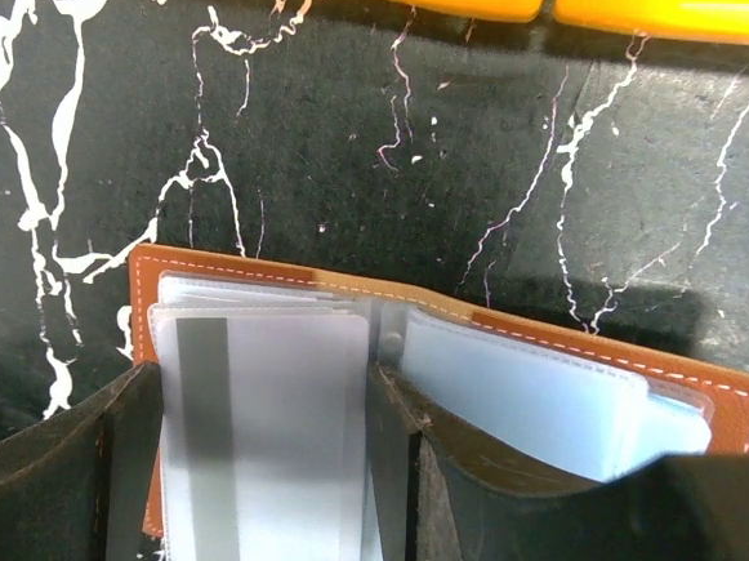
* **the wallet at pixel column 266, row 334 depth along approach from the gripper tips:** 5 mm
